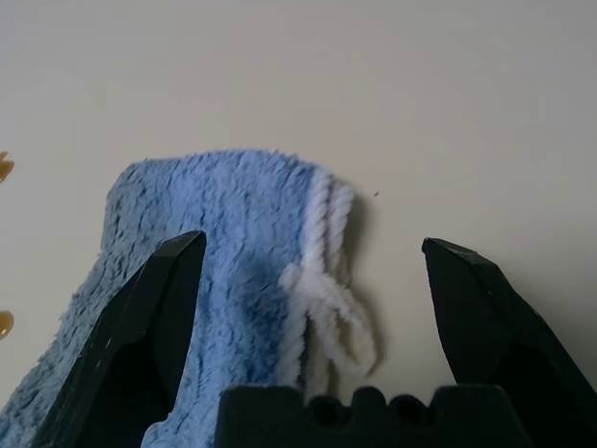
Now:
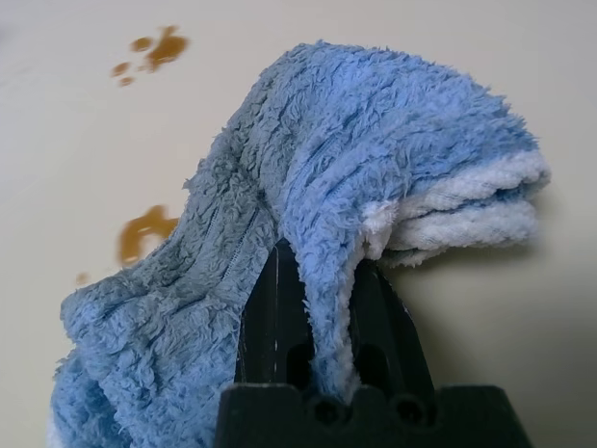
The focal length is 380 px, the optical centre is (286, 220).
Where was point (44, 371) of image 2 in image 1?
out of view
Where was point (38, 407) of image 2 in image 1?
out of view
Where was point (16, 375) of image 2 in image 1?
out of view
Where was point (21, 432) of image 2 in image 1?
out of view
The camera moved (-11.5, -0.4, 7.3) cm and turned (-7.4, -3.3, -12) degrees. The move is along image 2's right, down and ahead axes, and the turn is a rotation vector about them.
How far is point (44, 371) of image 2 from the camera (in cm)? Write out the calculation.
In image 1: out of view, so can't triangulate
Estimated depth ≈ 14.3 cm
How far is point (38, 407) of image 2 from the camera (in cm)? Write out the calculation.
In image 1: out of view, so can't triangulate
Estimated depth ≈ 13.7 cm
